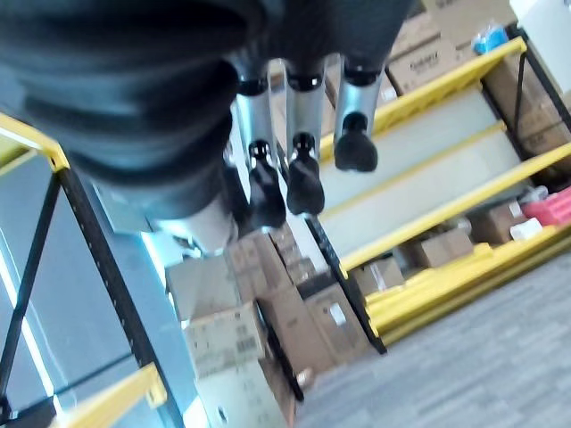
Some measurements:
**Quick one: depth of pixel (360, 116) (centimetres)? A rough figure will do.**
11

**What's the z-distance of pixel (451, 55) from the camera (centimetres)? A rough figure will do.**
133

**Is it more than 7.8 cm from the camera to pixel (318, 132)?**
Yes.

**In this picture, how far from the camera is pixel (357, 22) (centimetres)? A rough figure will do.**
7

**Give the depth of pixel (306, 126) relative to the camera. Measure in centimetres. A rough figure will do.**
12

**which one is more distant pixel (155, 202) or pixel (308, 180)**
pixel (308, 180)

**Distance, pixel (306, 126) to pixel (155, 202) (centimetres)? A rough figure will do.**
7

